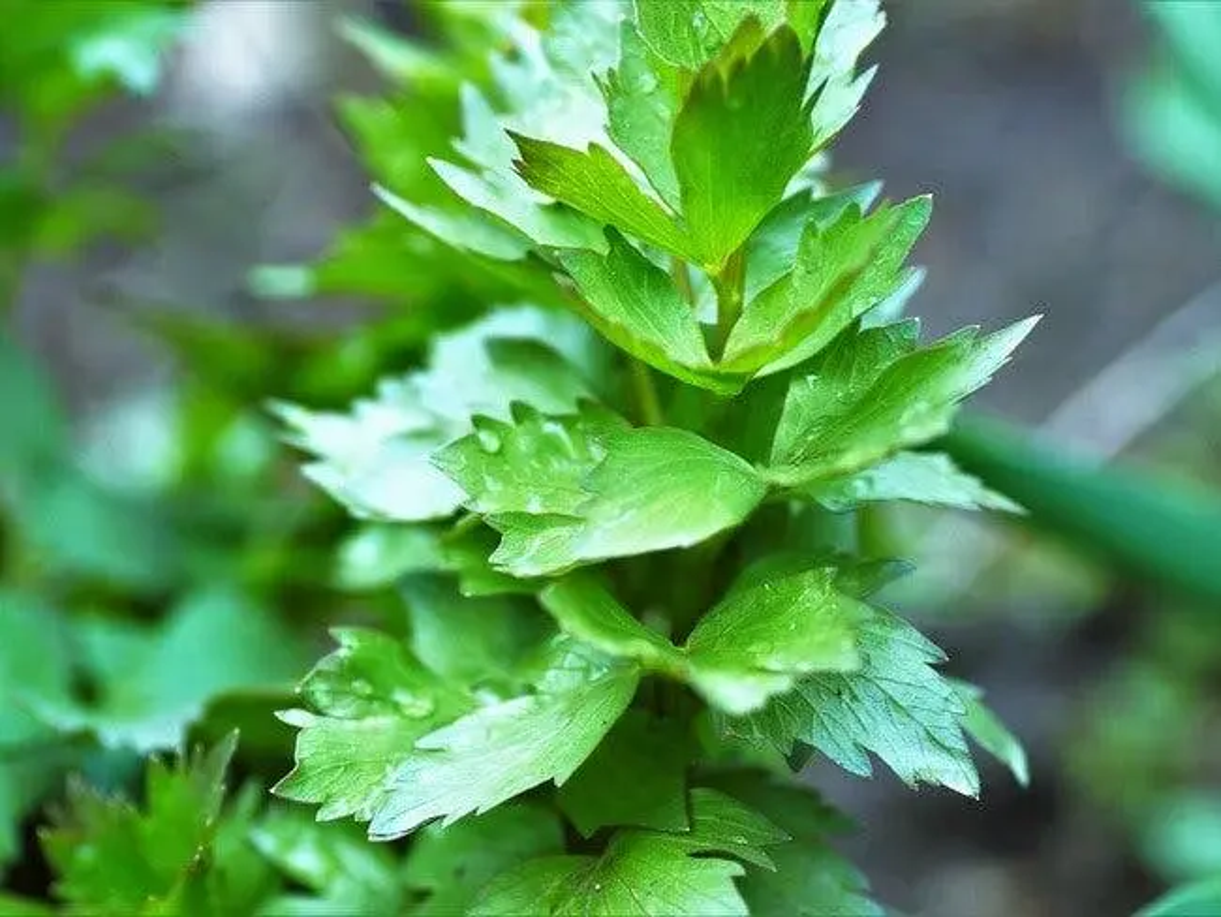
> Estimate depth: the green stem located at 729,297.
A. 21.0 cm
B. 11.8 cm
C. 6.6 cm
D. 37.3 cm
D
